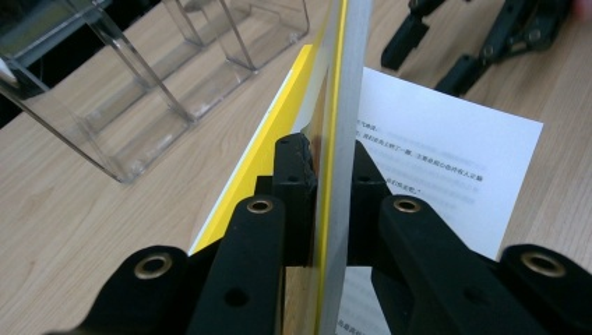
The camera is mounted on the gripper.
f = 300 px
(1) If you stretched a string from the flat white page near <447, 161> straight to the point at <525, 222>, how long would it be? Use cm.
Solution: 5.6 centimetres
(2) Estimate depth: the point at <243, 69>. Use cm.
Solution: 31.0 centimetres
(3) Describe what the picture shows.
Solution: A black gripper holds a thin, upright yellow-edged item over a wooden table with a printed white sheet, a clear plastic holder and part of another black gripper nearby.
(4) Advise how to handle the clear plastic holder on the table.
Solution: Lift it gently by its sturdy outer edges and avoid knocking or scratching the clear plastic.
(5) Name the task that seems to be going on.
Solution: Handling a yellow-edged book or folder
(6) Tell me if the point at <560, 56> is farther away than the flat white page near <447, 161>. Write 1 for yes and 0 for no.
Solution: 1
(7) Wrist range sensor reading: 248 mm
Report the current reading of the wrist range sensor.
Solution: The wrist range sensor reads 248 mm.
